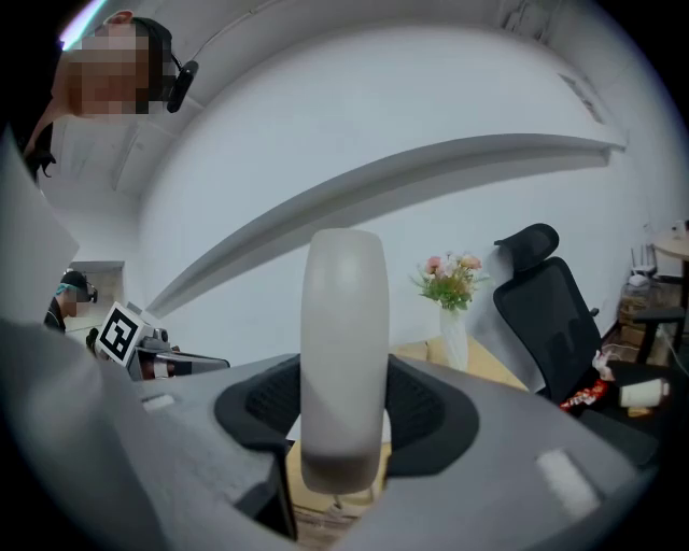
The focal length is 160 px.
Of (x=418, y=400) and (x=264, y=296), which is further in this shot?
(x=264, y=296)

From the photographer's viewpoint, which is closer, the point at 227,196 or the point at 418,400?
the point at 418,400

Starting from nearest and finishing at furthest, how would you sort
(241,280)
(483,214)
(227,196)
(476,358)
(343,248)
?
(343,248), (476,358), (483,214), (227,196), (241,280)

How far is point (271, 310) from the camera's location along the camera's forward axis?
0.836 meters

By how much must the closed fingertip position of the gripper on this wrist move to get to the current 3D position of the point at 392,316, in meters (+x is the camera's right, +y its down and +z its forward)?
(0.218, 0.136, 0.594)

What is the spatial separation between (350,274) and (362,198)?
0.709 m

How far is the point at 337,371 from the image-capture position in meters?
0.081

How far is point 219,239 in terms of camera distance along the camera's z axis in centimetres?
70.9

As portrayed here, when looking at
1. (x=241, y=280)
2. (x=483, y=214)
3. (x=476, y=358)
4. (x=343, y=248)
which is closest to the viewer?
(x=343, y=248)

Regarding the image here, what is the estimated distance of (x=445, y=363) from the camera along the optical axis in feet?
1.531

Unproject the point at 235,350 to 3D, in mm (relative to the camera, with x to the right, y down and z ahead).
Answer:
(-744, 512, 921)

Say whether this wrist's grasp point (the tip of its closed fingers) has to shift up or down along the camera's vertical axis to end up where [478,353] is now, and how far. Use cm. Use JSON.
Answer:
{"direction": "down", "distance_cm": 21.6}

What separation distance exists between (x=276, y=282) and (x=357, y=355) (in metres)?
0.827

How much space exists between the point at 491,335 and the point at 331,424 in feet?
2.952

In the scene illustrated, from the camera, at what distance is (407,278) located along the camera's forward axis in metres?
0.680

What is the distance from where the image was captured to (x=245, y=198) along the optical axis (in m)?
0.664

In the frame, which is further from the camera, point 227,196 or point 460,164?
point 227,196

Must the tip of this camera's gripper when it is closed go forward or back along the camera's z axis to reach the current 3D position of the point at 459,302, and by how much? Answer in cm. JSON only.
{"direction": "forward", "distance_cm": 25.2}

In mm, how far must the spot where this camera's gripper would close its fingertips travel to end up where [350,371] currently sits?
26

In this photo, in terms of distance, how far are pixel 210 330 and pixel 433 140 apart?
1717mm

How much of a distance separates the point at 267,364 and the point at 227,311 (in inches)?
44.24

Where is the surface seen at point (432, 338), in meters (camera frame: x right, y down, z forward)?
(0.391, 0.287, 0.654)

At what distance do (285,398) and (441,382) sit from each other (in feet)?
0.275

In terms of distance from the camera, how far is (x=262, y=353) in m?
0.867

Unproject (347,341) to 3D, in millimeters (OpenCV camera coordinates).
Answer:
(1, 37, 86)

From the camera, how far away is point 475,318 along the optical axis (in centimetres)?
61.8

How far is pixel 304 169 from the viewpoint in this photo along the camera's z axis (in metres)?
0.595
